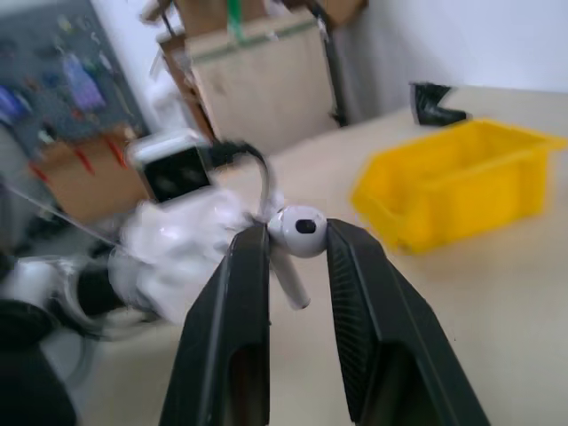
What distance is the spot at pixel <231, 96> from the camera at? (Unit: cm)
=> 104.0 cm
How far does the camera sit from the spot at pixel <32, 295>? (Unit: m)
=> 0.306 m
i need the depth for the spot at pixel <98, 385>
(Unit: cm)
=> 31.4 cm
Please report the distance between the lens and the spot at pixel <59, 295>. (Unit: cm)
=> 31.2 cm
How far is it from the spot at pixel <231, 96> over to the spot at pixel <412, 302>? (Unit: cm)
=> 105.3 cm
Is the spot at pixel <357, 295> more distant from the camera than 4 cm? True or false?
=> true
